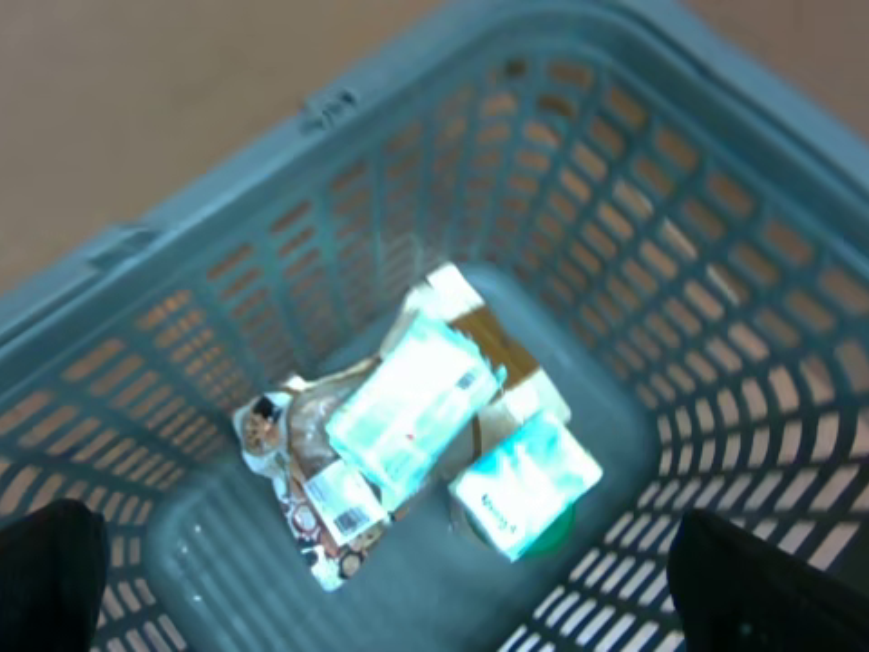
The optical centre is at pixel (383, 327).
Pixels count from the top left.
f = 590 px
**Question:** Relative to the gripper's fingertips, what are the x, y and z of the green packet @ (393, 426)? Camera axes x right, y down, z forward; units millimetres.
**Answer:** (9, 33, 305)

